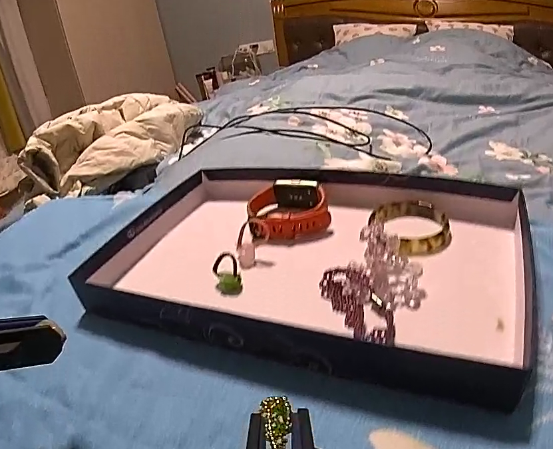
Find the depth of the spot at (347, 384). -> The camera sees the spot at (347, 384) at a depth of 18.8 cm.
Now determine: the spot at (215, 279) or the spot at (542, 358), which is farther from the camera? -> Of the spot at (215, 279) and the spot at (542, 358), the more distant from the viewpoint is the spot at (215, 279).
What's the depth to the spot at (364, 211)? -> From the lens, the spot at (364, 211) is about 33.7 cm away.
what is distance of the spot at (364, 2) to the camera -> The spot at (364, 2) appears at a camera distance of 201.5 cm.
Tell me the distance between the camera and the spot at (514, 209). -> Along the camera's viewing axis, the spot at (514, 209) is 28.1 cm out.
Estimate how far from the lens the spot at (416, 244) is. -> The spot at (416, 244) sits 27.3 cm from the camera.
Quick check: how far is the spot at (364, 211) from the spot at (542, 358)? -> The estimated distance from the spot at (542, 358) to the spot at (364, 211) is 19.1 cm.
